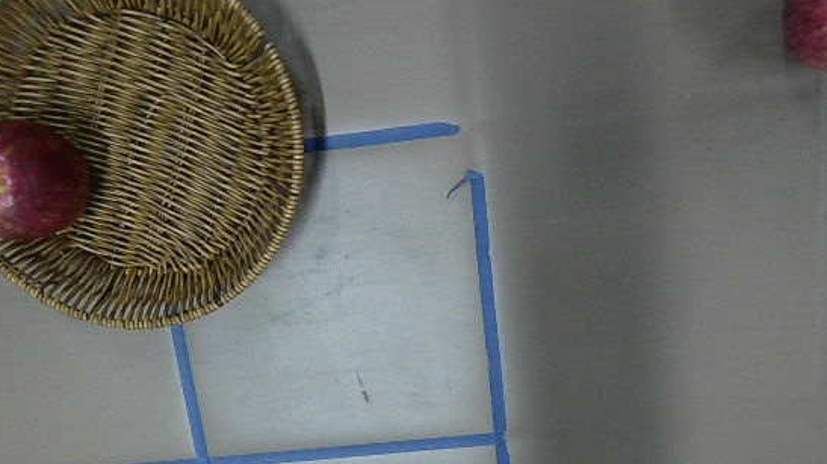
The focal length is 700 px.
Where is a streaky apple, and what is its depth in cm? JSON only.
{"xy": [17, 180], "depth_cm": 43.2}
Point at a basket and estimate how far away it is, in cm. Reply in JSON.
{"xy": [108, 41], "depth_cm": 47.3}
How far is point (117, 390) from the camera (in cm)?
54.1
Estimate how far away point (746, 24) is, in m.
0.464
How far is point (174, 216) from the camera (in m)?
0.503
